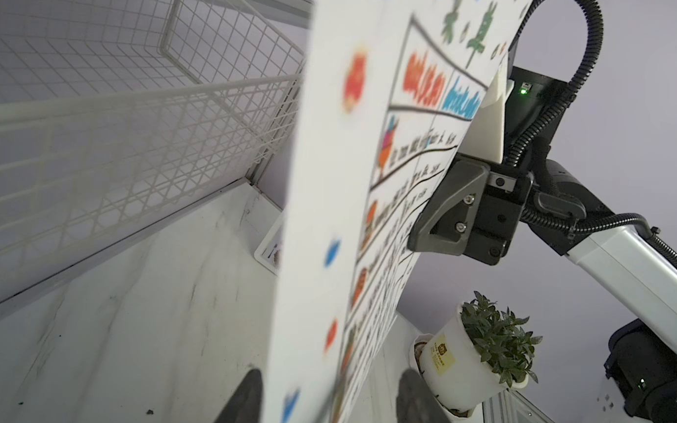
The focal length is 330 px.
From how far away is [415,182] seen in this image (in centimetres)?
12.9

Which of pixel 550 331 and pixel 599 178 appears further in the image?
pixel 550 331

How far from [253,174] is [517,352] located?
26.03 inches

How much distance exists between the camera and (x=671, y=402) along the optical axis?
35.3 cm

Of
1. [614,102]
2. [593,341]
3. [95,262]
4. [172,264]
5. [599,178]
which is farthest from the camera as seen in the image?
[593,341]

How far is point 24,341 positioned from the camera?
36.4 centimetres

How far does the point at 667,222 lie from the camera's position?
61.4 centimetres

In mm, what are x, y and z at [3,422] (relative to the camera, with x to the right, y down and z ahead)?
(-316, 186, 316)

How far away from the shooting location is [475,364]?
23.44 inches

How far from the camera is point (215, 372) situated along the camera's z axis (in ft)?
1.49

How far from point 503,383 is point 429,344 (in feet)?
0.51

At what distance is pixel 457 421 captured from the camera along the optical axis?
0.65 meters

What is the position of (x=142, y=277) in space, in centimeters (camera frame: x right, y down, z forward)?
(-28.5, 9.0, 48.4)

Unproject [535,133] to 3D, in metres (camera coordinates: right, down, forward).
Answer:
(0.167, -0.062, 0.278)

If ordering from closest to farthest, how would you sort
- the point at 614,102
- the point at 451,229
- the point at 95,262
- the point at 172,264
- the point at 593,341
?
the point at 451,229
the point at 95,262
the point at 172,264
the point at 614,102
the point at 593,341

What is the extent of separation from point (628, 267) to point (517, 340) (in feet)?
1.03

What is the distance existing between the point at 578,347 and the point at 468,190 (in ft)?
2.49

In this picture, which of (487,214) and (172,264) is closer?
(487,214)

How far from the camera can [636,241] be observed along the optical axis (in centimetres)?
31.6

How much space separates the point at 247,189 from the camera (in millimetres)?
778

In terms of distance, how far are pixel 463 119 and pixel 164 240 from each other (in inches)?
20.83

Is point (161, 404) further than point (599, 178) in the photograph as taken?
No

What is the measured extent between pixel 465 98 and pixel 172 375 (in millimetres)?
458
